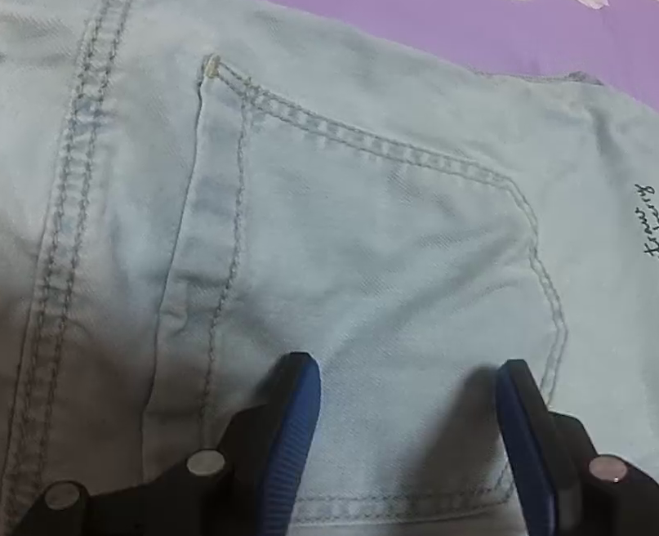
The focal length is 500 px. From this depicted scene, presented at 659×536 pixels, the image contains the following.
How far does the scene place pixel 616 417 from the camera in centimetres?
13.6

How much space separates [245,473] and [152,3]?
11.1 cm

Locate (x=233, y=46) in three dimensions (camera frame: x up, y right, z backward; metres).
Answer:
(0.055, -0.026, -0.117)

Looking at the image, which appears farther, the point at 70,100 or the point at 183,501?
the point at 70,100

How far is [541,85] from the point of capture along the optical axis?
0.18 meters

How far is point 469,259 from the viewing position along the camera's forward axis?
0.13m

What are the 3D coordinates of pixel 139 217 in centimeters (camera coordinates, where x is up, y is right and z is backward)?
(1.0, -3.8, -9.5)

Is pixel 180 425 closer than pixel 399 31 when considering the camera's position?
Yes

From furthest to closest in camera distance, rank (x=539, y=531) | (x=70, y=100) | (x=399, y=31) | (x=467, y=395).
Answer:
(x=399, y=31) → (x=467, y=395) → (x=70, y=100) → (x=539, y=531)

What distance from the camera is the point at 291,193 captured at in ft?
0.37

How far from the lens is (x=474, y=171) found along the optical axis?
0.14 m

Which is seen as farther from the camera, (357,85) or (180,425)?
(357,85)

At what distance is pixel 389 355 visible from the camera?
0.12 metres

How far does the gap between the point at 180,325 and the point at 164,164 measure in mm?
33

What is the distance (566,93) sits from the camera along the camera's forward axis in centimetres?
18.7

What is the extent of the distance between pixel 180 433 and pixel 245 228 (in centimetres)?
4.5

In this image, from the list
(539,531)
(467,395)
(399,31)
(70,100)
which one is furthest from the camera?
(399,31)

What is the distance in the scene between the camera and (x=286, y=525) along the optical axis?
8.0 cm

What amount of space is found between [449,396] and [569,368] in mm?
47

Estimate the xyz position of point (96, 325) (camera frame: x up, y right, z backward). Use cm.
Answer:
(-1.1, -4.5, -8.9)

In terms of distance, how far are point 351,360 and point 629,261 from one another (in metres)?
0.12

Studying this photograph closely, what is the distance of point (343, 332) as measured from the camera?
0.12 metres
